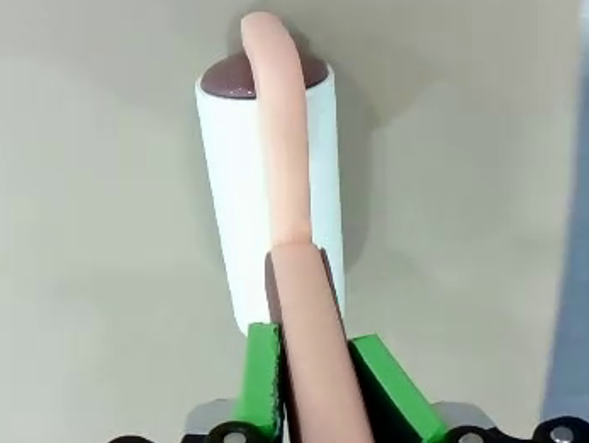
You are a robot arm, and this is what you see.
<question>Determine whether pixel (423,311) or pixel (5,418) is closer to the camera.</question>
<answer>pixel (423,311)</answer>
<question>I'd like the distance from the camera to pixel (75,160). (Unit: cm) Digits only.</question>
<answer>25.0</answer>
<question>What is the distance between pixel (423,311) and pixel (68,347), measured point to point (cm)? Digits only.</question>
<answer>18.6</answer>
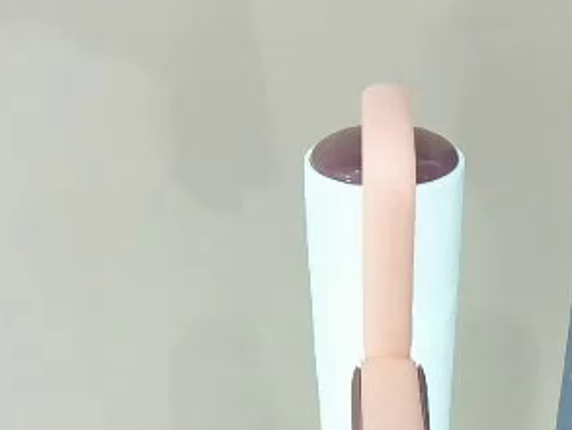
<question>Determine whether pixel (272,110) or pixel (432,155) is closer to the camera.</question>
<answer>pixel (432,155)</answer>
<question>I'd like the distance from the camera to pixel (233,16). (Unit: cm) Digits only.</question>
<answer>36.3</answer>
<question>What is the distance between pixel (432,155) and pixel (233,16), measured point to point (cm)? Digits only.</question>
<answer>21.0</answer>
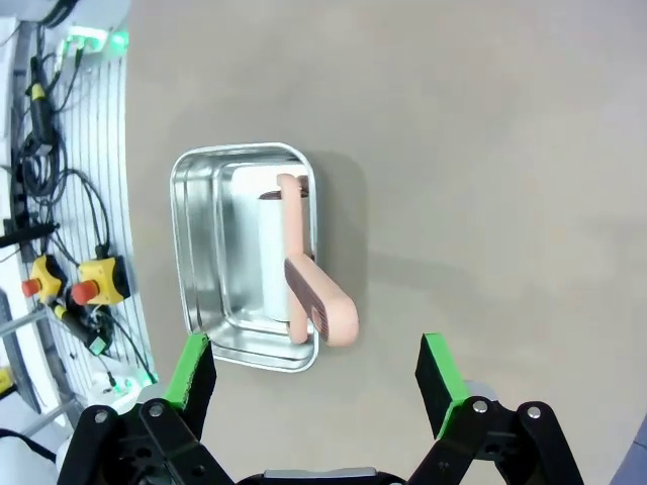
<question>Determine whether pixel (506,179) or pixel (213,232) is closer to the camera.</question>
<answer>pixel (506,179)</answer>
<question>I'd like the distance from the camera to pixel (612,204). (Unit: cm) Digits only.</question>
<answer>23.7</answer>
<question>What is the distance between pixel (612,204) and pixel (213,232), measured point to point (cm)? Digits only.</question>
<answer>35.9</answer>
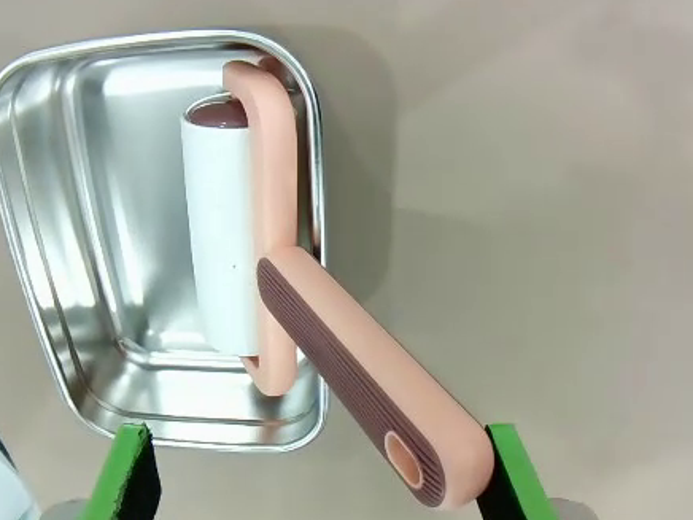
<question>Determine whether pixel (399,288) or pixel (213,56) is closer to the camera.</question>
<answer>pixel (213,56)</answer>
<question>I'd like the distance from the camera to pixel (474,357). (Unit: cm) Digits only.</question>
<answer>29.6</answer>
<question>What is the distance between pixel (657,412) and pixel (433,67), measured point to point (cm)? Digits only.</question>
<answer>24.8</answer>
